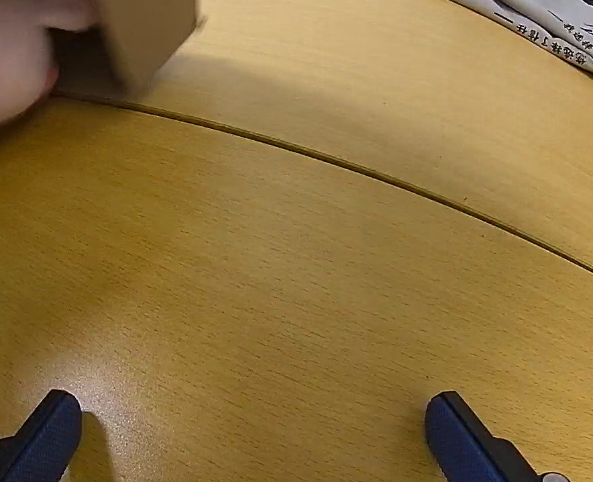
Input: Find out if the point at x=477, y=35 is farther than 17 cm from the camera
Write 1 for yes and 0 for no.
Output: 1
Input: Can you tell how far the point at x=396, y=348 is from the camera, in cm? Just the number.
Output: 12.5
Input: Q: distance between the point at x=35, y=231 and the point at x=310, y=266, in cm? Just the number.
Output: 11.1
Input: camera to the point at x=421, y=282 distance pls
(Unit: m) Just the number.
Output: 0.142
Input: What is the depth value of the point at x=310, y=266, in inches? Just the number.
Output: 5.6
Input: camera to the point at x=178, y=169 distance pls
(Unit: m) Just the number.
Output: 0.171
